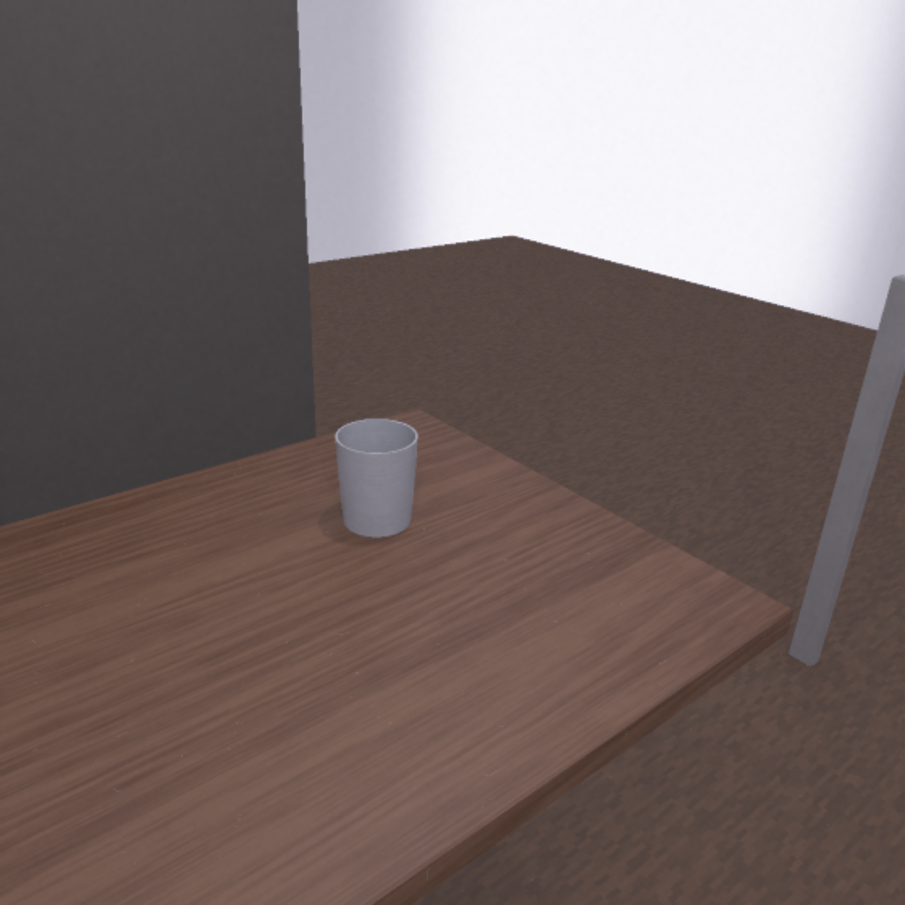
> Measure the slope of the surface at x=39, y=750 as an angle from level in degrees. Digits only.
0
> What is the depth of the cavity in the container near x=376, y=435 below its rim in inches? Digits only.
3.7
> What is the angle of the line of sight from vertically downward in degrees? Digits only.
64
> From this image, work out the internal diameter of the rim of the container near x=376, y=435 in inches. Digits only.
3.0
